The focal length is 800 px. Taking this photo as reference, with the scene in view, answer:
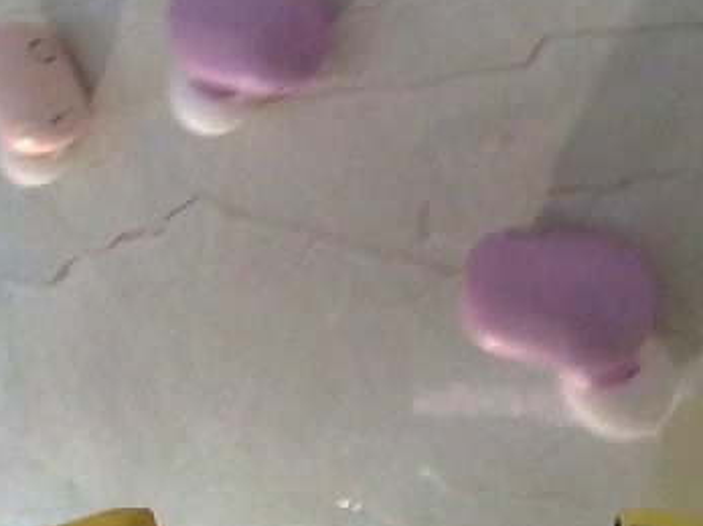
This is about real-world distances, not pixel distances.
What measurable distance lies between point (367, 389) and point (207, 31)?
0.185ft

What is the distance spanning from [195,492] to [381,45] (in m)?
0.099

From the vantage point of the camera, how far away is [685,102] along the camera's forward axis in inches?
3.17

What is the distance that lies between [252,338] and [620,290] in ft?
0.222

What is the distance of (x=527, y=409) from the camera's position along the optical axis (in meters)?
0.105

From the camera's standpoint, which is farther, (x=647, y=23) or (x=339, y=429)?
(x=339, y=429)

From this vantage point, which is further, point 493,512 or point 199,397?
point 199,397

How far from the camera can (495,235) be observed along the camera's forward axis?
97 mm

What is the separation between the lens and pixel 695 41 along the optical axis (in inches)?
3.07

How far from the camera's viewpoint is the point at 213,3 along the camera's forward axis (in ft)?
0.312

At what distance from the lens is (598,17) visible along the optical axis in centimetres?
8.2

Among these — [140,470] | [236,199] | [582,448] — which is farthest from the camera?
[140,470]

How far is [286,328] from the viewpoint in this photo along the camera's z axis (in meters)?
0.126

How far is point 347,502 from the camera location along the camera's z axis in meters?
0.132

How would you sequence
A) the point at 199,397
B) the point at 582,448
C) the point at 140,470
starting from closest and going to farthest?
the point at 582,448, the point at 199,397, the point at 140,470

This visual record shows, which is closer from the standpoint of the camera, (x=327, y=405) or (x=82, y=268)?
(x=327, y=405)

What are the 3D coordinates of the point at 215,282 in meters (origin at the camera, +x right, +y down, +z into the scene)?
(-0.022, 0.003, 0.132)

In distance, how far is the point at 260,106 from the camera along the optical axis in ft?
0.371

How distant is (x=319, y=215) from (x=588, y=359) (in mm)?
45

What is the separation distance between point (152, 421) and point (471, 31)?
102 millimetres

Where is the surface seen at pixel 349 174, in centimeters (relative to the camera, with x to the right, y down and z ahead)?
(0.0, -1.2, 10.8)

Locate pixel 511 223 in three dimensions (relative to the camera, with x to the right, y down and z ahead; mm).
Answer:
(20, -5, 97)
